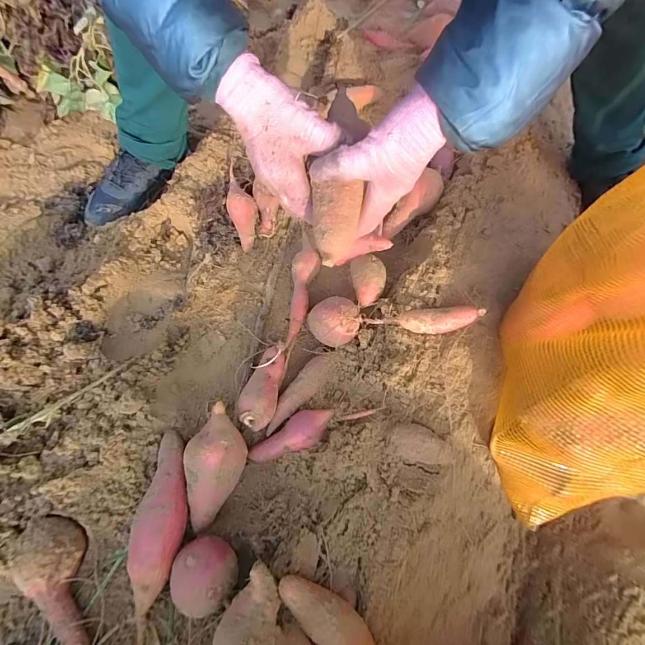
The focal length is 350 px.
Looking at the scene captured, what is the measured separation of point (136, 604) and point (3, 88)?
2.809 feet

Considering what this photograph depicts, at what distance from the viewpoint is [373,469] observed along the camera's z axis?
1.324 ft

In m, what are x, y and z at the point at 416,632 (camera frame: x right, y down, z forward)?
(0.096, 0.314, 0.357)

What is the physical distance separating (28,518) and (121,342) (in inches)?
8.52

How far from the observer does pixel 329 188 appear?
318 millimetres

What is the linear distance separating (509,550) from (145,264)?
2.084ft

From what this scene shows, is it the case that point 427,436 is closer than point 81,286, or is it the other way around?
point 427,436

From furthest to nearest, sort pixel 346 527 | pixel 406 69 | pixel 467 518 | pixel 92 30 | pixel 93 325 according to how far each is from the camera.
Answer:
1. pixel 406 69
2. pixel 92 30
3. pixel 93 325
4. pixel 467 518
5. pixel 346 527

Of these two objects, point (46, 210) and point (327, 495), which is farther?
point (46, 210)

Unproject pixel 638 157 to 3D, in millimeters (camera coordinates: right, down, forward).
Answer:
(529, -277, 590)

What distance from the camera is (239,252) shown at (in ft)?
1.792

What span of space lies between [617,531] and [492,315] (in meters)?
0.299

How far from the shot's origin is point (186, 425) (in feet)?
1.459

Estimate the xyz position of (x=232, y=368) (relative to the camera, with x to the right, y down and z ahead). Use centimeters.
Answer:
(-12.4, 6.3, 48.5)

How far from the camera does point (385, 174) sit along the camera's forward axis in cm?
29.7

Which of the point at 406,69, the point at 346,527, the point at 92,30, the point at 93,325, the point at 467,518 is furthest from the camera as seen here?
the point at 406,69

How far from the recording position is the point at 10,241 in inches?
22.17

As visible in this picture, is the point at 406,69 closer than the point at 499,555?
No

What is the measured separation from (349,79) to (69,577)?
887 mm

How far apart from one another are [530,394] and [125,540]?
0.472m

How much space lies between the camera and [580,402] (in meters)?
0.338

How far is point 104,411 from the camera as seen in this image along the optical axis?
421mm

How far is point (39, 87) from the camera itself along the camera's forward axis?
2.087 ft
